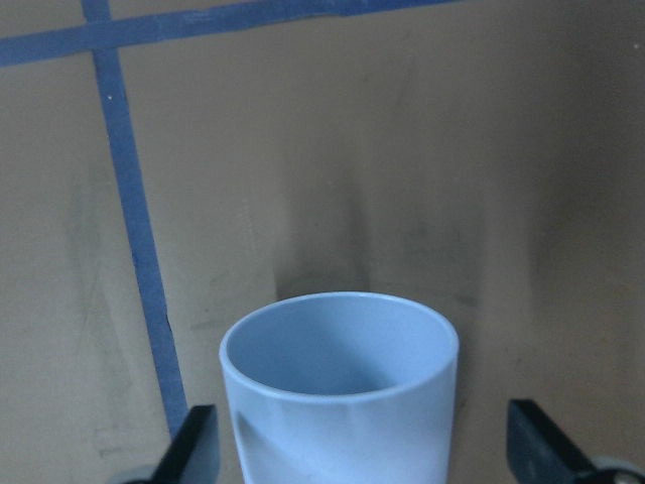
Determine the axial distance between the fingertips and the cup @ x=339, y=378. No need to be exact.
0.03 m.
